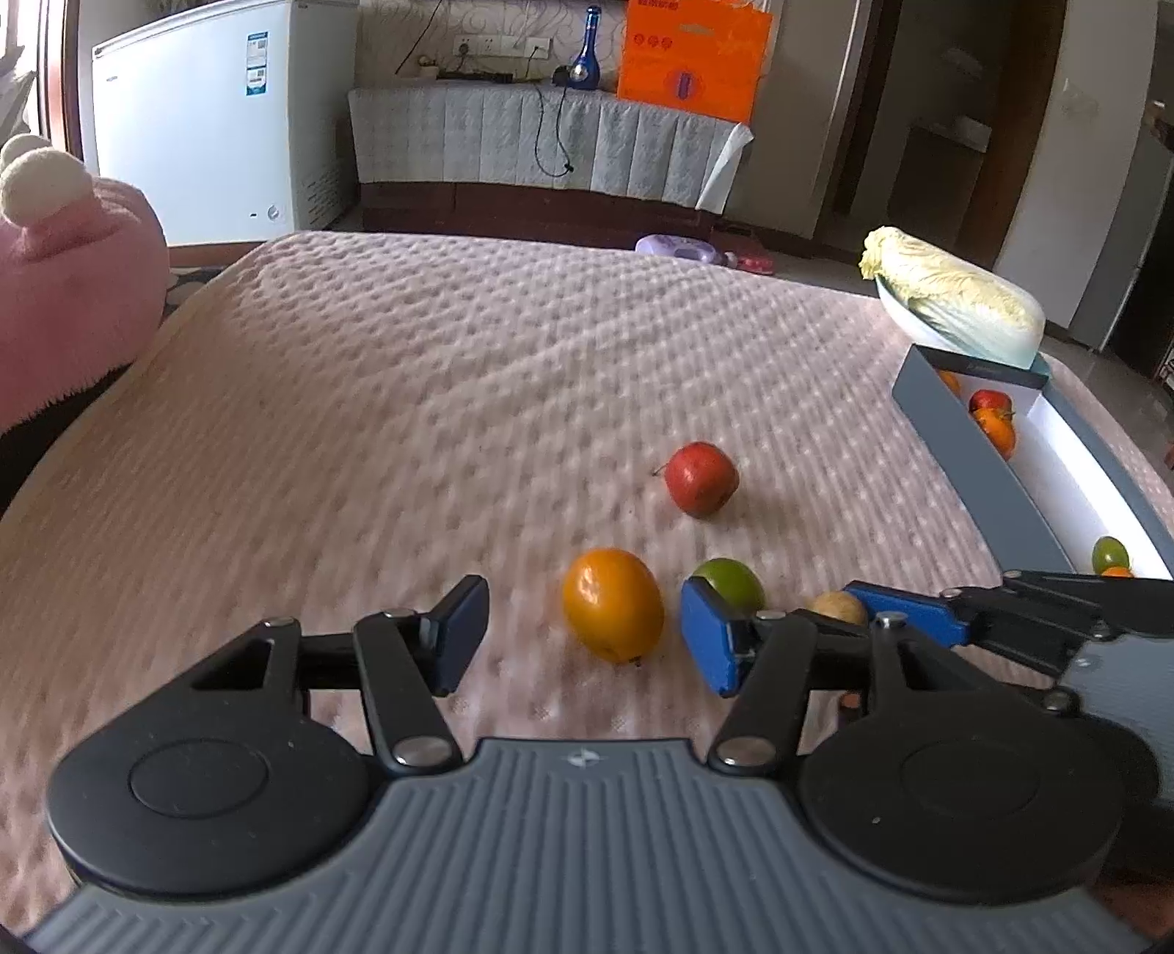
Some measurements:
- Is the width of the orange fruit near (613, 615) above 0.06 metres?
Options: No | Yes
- No
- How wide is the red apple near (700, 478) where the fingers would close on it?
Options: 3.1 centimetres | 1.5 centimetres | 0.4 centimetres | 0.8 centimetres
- 3.1 centimetres
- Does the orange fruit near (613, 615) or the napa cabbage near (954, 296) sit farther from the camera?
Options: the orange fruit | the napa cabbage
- the napa cabbage
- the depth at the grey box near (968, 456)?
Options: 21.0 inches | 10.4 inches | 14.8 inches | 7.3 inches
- 10.4 inches
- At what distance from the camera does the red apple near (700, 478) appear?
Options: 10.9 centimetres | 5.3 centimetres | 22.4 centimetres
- 22.4 centimetres
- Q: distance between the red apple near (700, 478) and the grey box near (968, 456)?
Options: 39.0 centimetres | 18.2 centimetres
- 18.2 centimetres
